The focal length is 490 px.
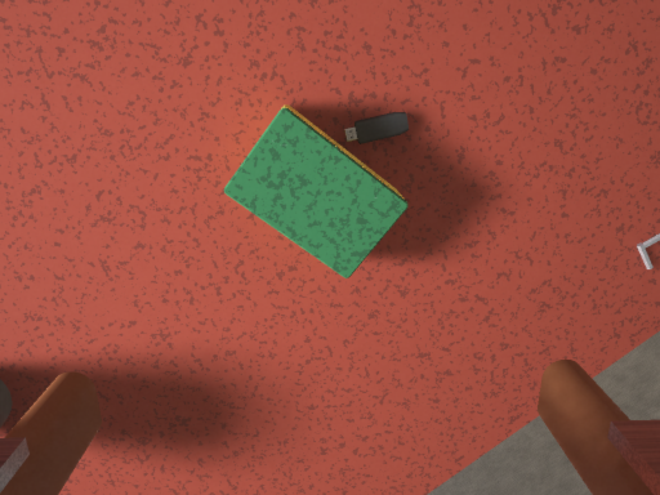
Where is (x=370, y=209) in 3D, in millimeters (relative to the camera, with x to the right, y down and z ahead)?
(24, -22, 289)

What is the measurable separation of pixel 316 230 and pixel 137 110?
0.134 meters

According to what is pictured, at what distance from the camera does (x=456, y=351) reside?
367mm

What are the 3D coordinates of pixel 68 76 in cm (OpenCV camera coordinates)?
(-15.7, -10.2, 29.4)

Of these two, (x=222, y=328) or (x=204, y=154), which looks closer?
(x=204, y=154)

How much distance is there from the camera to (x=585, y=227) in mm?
339

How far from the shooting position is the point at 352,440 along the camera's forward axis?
389mm

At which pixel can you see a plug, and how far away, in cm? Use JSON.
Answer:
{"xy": [378, 128], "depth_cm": 30.3}

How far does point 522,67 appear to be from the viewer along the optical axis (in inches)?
11.94

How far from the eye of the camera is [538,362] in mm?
373

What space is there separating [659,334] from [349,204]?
153.4cm

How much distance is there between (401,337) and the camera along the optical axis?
0.361 m

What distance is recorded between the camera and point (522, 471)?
5.223ft

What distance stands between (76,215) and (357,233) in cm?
18.5

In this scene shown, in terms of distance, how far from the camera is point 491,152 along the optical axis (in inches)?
12.59

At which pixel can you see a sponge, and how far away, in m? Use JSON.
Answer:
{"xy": [316, 192], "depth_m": 0.284}

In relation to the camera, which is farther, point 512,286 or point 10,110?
point 512,286

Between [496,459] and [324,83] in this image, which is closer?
[324,83]

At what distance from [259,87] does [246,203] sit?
7.5cm
